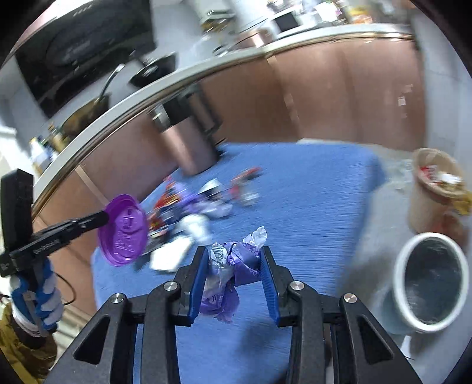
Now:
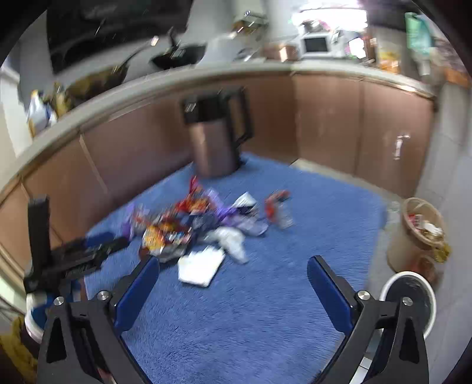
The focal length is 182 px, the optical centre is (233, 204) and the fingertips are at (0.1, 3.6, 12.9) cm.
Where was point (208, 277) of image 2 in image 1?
[175, 263]
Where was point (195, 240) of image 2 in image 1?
[170, 232]
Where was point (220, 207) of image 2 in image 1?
[186, 196]
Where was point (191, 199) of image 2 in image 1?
[168, 196]
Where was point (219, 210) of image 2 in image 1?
[184, 200]
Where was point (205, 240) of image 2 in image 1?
[177, 230]
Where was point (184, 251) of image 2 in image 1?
[162, 243]
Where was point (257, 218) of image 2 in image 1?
[224, 200]
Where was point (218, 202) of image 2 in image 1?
[186, 193]
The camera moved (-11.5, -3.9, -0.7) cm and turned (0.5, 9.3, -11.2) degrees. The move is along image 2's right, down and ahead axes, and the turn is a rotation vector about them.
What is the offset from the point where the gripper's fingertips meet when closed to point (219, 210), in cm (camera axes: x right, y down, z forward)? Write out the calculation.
Match in image 1: (184, 200)
Lens distortion: small
With the camera's turn undone = (184, 200) rotated by (-0.5, -9.3, 11.2) degrees = (152, 188)
Shift in x = 152 − 219 = -67 px
Pixels from centre = 152 − 233 = -81 px
Depth = (focal length × move right − pixels from centre × move ahead) / shift = (182 × (-11.5) − (-81) × (-0.7)) / (-67) = (-2093 − 56.7) / (-67) = -2149.7 / (-67) = 32.1 cm
Right of the camera = (x − centre x) × depth / focal length = (219 − 233) × 32.1 / 182 = -2.5 cm
Down from the camera = (y − centre y) × depth / focal length = (210 − 204) × 32.1 / 182 = 1.1 cm
From the fingertips = (right, down, depth) − fingertips = (-2.5, 1.1, 32.1) − (0.1, 3.6, 12.9) = (-2.6, -2.5, 19.2) cm
Between the fingers? no
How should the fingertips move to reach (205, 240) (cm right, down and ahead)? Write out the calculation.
Match in image 1: (177, 230)
Lens distortion: small
With the camera's turn undone = (177, 230) rotated by (-0.5, -9.3, 11.2) degrees = (138, 218)
Shift in x = 138 − 205 = -67 px
Pixels from centre = 138 − 233 = -95 px
Depth = (focal length × move right − pixels from centre × move ahead) / shift = (182 × (-11.5) − (-95) × (-0.7)) / (-67) = (-2093 − 66.5) / (-67) = -2159.5 / (-67) = 32.2 cm
Right of the camera = (x − centre x) × depth / focal length = (205 − 233) × 32.2 / 182 = -5.0 cm
Down from the camera = (y − centre y) × depth / focal length = (240 − 204) × 32.2 / 182 = 6.4 cm
From the fingertips = (right, down, depth) − fingertips = (-5.0, 6.4, 32.2) − (0.1, 3.6, 12.9) = (-5.1, 2.8, 19.3) cm
Between the fingers? no
